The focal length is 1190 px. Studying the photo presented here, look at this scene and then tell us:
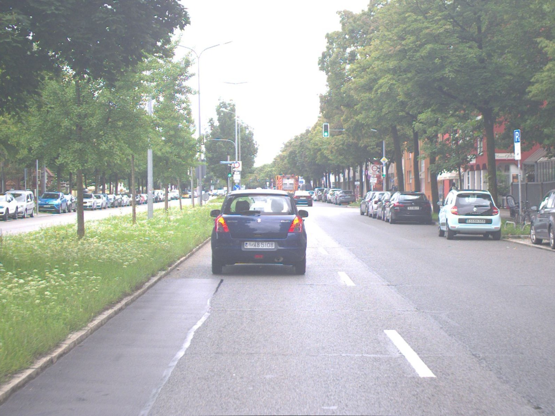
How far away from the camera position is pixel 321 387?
897cm

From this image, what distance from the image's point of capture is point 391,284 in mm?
18948

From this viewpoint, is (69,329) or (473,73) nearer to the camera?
(69,329)

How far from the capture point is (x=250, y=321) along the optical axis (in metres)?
13.4

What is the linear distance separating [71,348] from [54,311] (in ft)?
4.45

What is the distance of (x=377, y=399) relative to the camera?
8.59 metres

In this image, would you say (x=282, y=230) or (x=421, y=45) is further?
(x=421, y=45)

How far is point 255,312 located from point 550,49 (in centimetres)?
3523

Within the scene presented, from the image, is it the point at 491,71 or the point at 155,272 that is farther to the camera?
the point at 491,71

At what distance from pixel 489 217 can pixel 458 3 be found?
10289 mm

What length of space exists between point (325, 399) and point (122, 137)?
17.7 meters

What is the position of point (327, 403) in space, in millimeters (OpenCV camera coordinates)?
(350, 1357, 8298)

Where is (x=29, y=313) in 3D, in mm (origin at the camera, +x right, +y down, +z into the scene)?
(-2355, 994, 11324)

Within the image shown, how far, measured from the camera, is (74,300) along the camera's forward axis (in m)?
12.9

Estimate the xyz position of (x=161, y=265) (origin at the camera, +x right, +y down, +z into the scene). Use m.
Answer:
(-1.88, 0.93, 19.38)

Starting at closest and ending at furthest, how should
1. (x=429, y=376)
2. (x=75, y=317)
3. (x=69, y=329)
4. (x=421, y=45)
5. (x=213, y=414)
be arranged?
(x=213, y=414), (x=429, y=376), (x=69, y=329), (x=75, y=317), (x=421, y=45)

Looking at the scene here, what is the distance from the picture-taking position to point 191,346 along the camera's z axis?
1143cm

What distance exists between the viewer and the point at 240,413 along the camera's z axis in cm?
789

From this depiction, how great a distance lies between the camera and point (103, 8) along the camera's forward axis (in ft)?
58.8

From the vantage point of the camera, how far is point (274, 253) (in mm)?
19827

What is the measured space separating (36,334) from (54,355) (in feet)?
0.84

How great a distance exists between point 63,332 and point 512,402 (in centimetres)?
429

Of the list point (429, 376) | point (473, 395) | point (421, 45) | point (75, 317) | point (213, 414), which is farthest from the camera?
point (421, 45)
